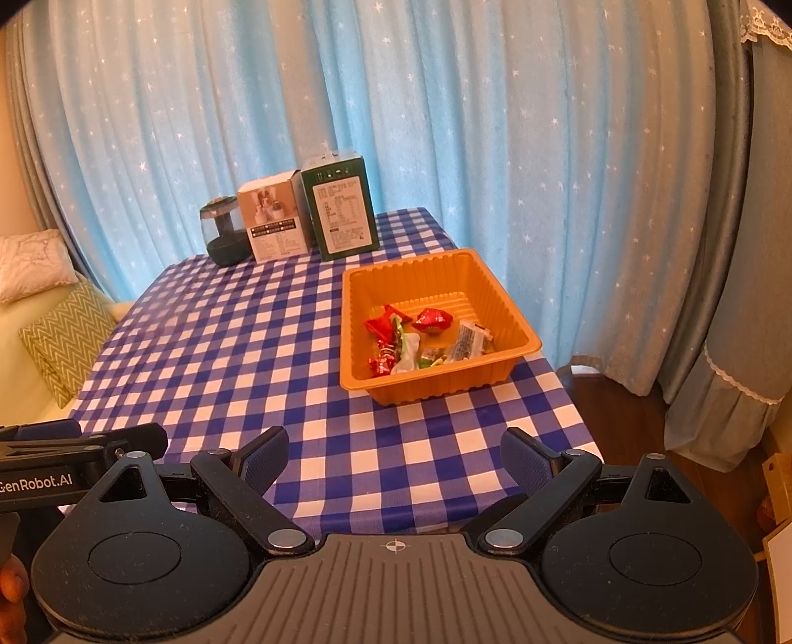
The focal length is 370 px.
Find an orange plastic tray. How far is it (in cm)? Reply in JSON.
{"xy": [455, 283], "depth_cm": 59.3}
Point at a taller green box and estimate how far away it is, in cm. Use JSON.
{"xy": [334, 180], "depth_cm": 67.4}
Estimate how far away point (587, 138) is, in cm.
80.8
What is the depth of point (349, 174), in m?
0.673
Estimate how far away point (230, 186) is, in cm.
103.0
